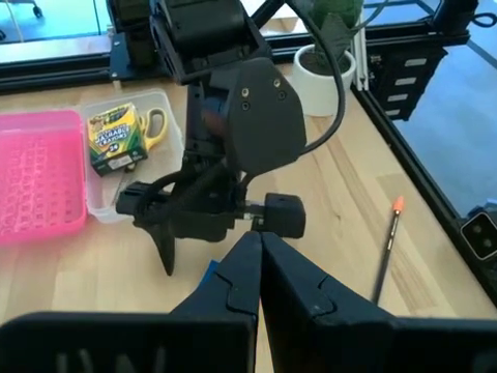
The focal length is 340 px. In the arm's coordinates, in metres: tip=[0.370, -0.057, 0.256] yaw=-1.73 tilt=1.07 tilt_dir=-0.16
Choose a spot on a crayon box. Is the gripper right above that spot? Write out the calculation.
Crayon box: at (119, 136)
Spot straight below the gripper: below the picture
Gap right in the picture ≈ -0.165 m
Gap up in the picture ≈ 0.306 m
Picture right, in the arm's axes = (cos(yaw), sin(yaw)) = (cos(-1.73), sin(-1.73)) = (-0.159, -0.987)
Picture up, in the arm's axes = (-sin(yaw), cos(yaw)) = (0.987, -0.159)
Move = gap right · picture right + gap up · picture up = -0.165 · (-0.159, -0.987) + 0.306 · (0.987, -0.159) = (0.328, 0.114) m
New position = tip + move = (0.370, -0.057) + (0.328, 0.114) = (0.698, 0.057) m
Length of the move = √(0.328² + 0.114²) = 0.347 m
Lined up (within 0.02 m)? 0.347 ≥ 0.02, so no
